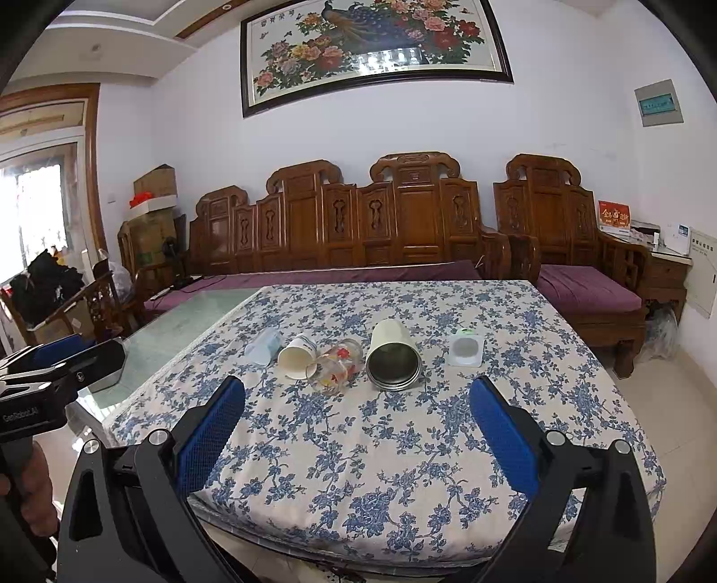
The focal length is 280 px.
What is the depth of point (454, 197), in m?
1.396
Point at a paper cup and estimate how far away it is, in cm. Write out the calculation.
Pixel: (295, 361)
Opposite edges: (287, 345), (313, 372)
Apparent size = sqrt((313 - 287)**2 + (372 - 345)**2) = 37 px
Physical size ~ 6.8 cm
Depth = focal length * physical size / apparent size = 280 * 6.8 / 37 = 51.5 cm
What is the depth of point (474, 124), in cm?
125.6
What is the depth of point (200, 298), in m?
1.048
